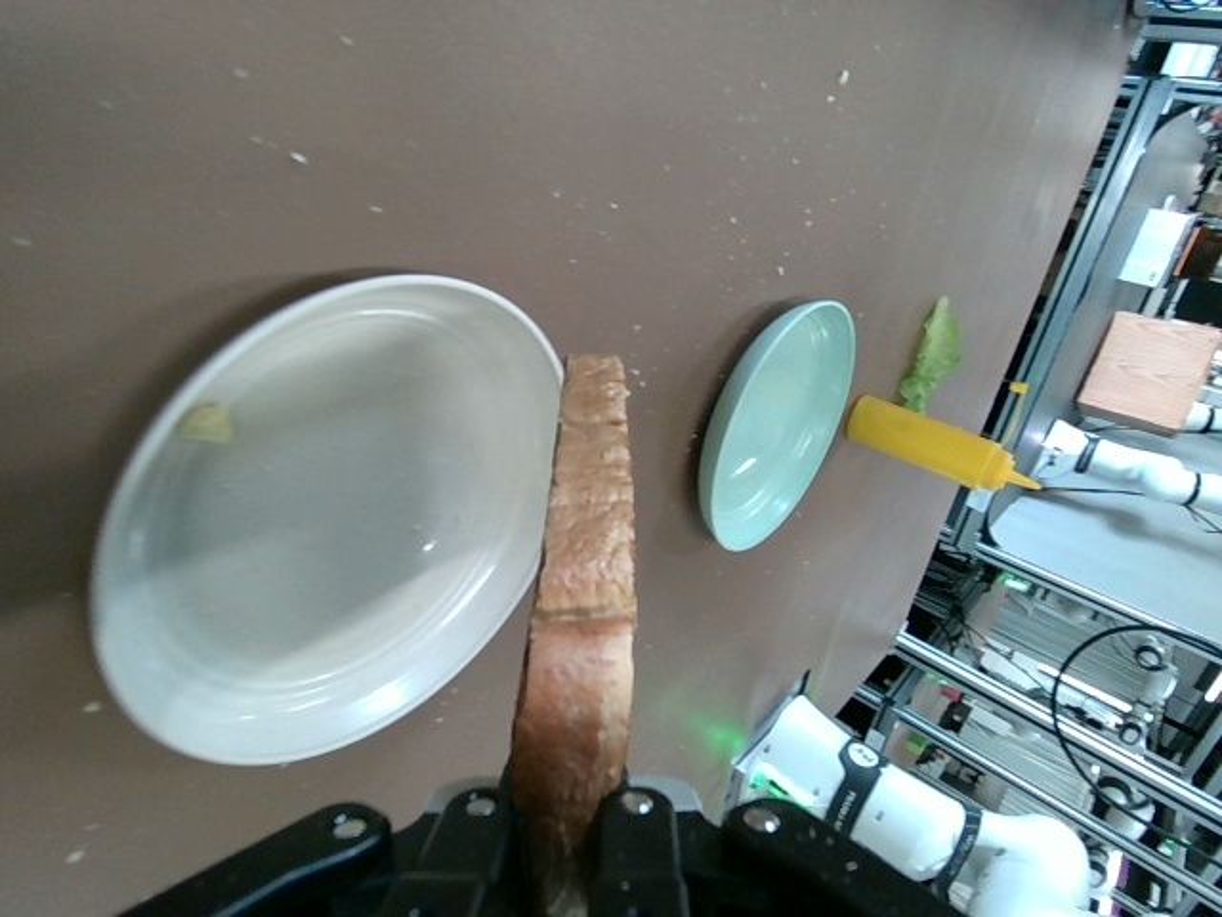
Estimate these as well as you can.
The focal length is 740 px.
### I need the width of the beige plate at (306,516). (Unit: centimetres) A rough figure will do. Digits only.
20

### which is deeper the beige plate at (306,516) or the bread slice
beige plate

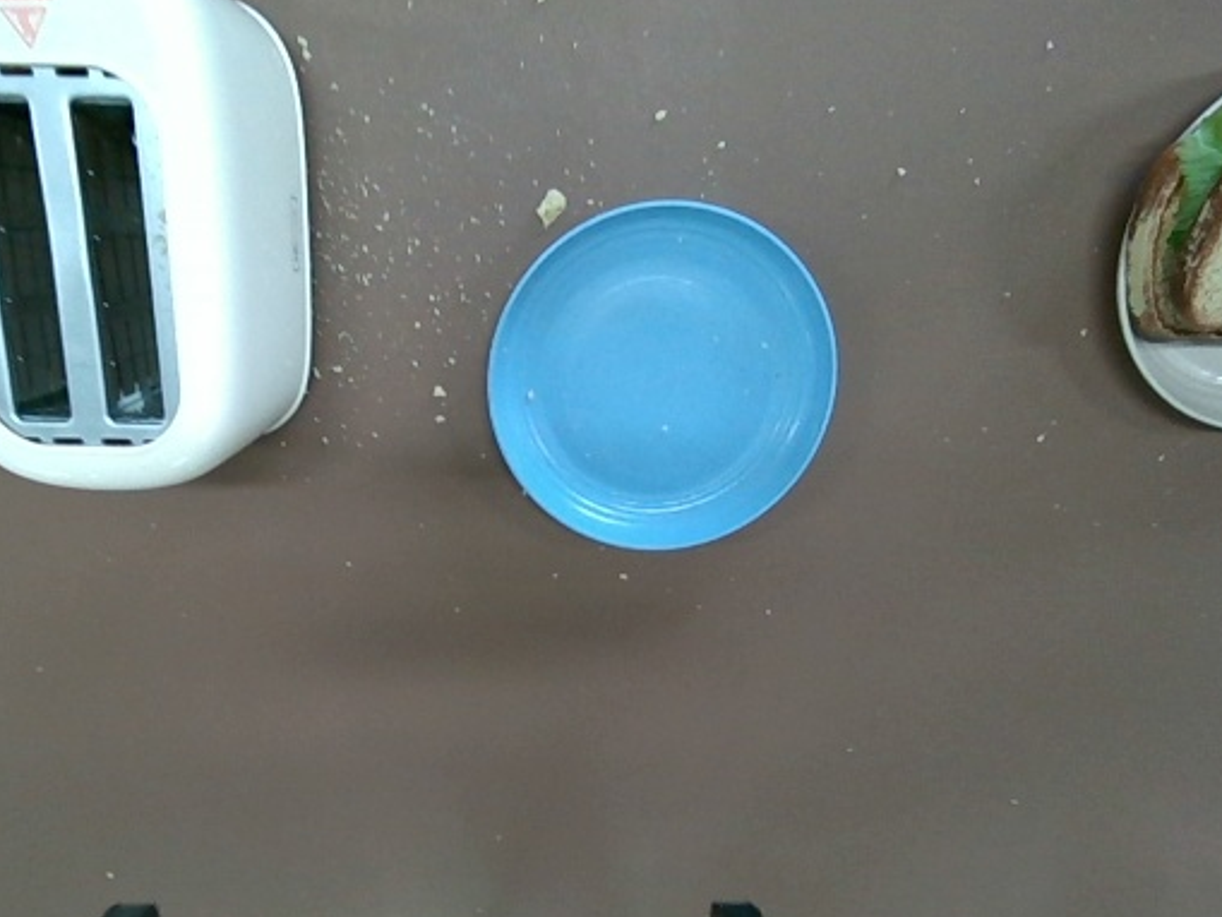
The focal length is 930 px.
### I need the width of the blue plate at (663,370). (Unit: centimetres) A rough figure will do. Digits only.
20

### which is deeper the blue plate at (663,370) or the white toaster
blue plate

